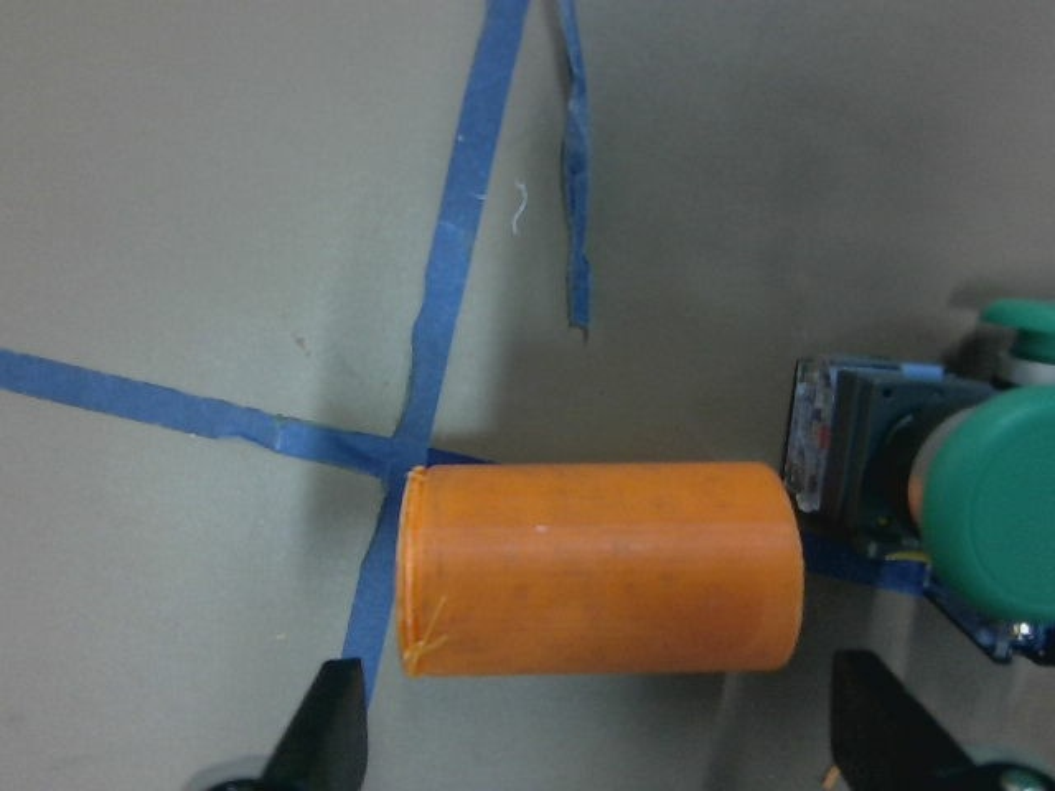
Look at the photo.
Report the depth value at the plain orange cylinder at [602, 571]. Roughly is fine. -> Around 0.15 metres.
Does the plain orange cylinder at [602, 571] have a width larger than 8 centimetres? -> No.
